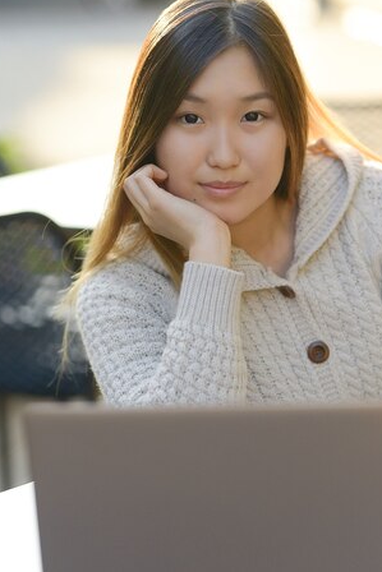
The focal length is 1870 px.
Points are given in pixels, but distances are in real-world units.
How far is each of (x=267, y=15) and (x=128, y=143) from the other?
255 mm

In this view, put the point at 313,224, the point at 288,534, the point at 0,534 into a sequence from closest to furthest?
the point at 288,534
the point at 0,534
the point at 313,224

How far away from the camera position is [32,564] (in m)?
2.09

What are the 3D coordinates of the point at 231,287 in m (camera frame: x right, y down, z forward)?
(0.05, 0.00, 2.38)

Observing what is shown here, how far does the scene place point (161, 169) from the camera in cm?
254

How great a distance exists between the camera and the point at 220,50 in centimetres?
240

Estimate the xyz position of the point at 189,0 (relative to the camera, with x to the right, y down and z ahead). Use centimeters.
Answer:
(0, -38, 252)

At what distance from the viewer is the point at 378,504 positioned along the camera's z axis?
165cm

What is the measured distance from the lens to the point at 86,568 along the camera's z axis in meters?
1.73

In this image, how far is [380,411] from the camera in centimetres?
160

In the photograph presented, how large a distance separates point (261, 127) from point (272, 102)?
0.04 m

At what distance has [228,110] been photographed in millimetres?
2401

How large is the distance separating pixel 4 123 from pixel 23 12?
8804 millimetres

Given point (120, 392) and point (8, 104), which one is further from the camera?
point (8, 104)

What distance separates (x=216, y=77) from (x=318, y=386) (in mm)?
444

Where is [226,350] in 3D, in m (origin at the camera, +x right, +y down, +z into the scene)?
(0.04, 0.08, 2.34)

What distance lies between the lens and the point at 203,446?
5.38ft

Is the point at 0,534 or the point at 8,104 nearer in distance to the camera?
the point at 0,534

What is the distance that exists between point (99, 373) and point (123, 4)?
17.8 m

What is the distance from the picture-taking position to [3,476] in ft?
15.1

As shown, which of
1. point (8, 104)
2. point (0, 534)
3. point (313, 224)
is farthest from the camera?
point (8, 104)

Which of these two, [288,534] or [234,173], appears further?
[234,173]

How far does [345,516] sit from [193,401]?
0.68 metres
